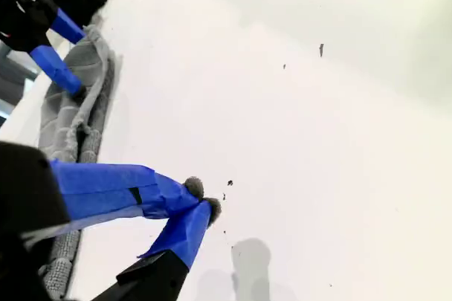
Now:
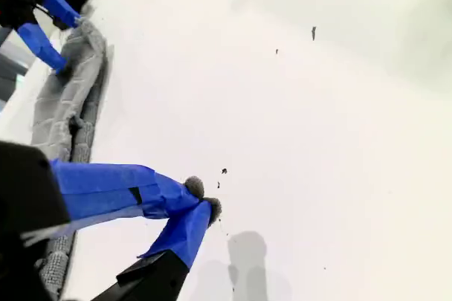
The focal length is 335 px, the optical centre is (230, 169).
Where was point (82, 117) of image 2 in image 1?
[89, 124]
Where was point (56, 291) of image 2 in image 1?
[59, 297]
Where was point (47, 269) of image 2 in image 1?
[50, 275]
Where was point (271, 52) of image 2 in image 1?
[279, 67]
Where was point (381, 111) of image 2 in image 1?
[385, 127]
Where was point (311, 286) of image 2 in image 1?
[313, 298]
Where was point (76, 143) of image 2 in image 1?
[82, 150]
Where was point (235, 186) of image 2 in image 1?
[240, 197]
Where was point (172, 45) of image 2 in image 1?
[181, 57]
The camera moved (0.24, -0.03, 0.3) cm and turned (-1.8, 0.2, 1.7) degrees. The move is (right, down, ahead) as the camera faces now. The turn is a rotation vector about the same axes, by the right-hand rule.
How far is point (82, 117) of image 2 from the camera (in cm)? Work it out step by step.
Same point in image 1: (89, 124)
Lens distortion: small
Without the rotation = (89, 124) rotated by (1.8, -0.2, -1.7) degrees = (86, 117)
Shift in x = 86 - 82 = 4 px, too small to triangulate
Estimated depth ~ 34.1 cm
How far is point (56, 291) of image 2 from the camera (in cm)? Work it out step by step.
Same point in image 1: (59, 297)
Lens distortion: small
Without the rotation = (59, 297) rotated by (1.8, -0.2, -1.7) degrees = (63, 290)
Shift in x = 63 - 56 = 7 px, too small to triangulate
Estimated depth ~ 24.4 cm
